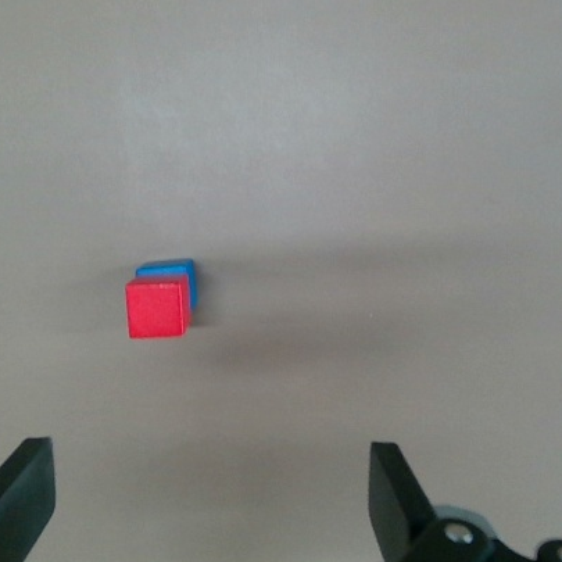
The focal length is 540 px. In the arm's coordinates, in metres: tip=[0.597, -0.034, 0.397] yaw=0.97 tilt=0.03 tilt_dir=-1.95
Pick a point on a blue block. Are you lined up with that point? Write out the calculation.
Blue block: at (163, 268)
Going straight down, the gripper lands at: (249, 267)
Offset right in the image ~ -0.082 m
Offset up in the image ~ 0.005 m
Image right, in the arm's axes = (cos(yaw), sin(yaw)) = (cos(0.97), sin(0.97)) = (0.565, 0.825)
Image up, in the arm's axes = (-sin(yaw), cos(yaw)) = (-0.825, 0.565)
Move = offset right * image right + offset up * image up = -0.082 * (0.565, 0.825) + 0.005 * (-0.825, 0.565) = (-0.050, -0.065) m
Target = tip + move = (0.597, -0.034) + (-0.050, -0.065) = (0.547, -0.099) m
Distance to move = sqrt((-0.050)**2 + (-0.065)**2) = 0.082 m
Lined up (within 0.02 m)? 0.082 >= 0.02, so no
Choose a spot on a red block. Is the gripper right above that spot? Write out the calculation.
Red block: at (157, 300)
Going straight down, the gripper lands at: (249, 267)
Offset right in the image ~ -0.078 m
Offset up in the image ~ -0.015 m
Image right, in the arm's axes = (cos(yaw), sin(yaw)) = (cos(0.97), sin(0.97)) = (0.565, 0.825)
Image up, in the arm's axes = (-sin(yaw), cos(yaw)) = (-0.825, 0.565)
Move = offset right * image right + offset up * image up = -0.078 * (0.565, 0.825) + (-0.015) * (-0.825, 0.565) = (-0.032, -0.073) m
Target = tip + move = (0.597, -0.034) + (-0.032, -0.073) = (0.565, -0.107) m
Distance to move = sqrt((-0.032)**2 + (-0.073)**2) = 0.080 m
Lined up (within 0.02 m)? 0.080 >= 0.02, so no
